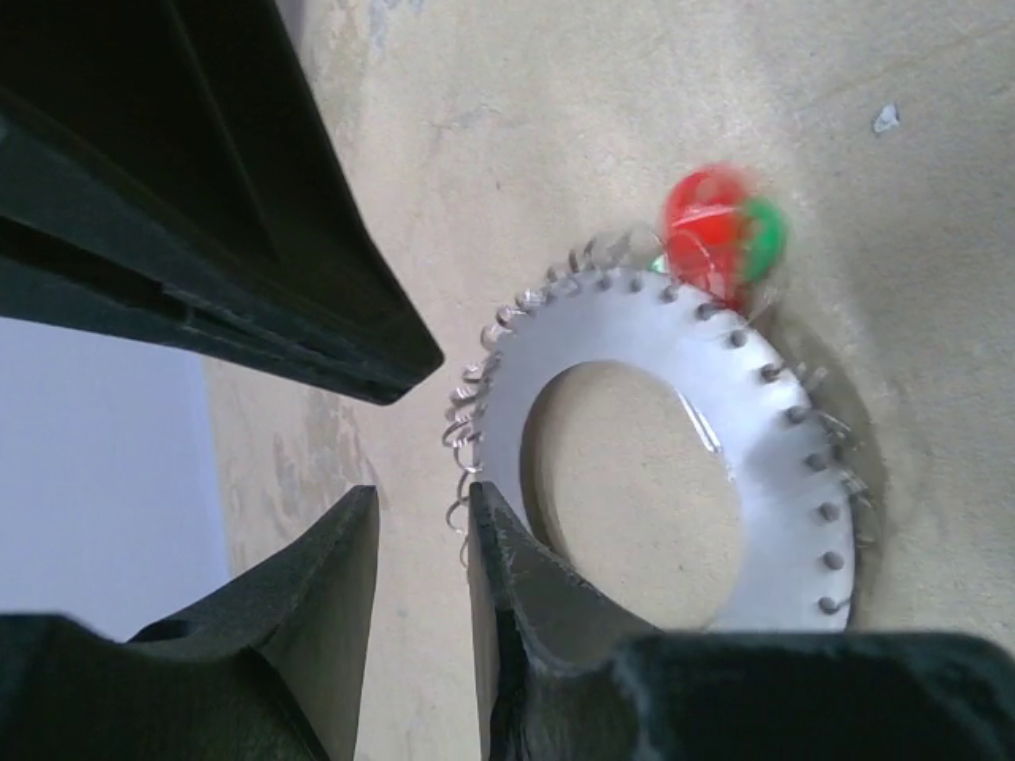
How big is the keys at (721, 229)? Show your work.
Actual size ≈ 2.8 cm
Edges: (684, 281), (751, 190)
Apparent size = √((751 − 684)² + (281 − 190)²) = 113 px
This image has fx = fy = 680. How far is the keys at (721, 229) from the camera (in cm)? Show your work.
Distance from the camera = focal length × actual size ÷ apparent size = 680 × 2.8 ÷ 113 = 16.8 cm
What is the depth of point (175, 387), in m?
0.677
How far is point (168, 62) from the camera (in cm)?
10.0
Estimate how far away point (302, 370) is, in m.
0.115
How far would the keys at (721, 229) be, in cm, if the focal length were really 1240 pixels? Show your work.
Distance from the camera = focal length × actual size ÷ apparent size = 1240 × 2.8 ÷ 113 = 30.7 cm
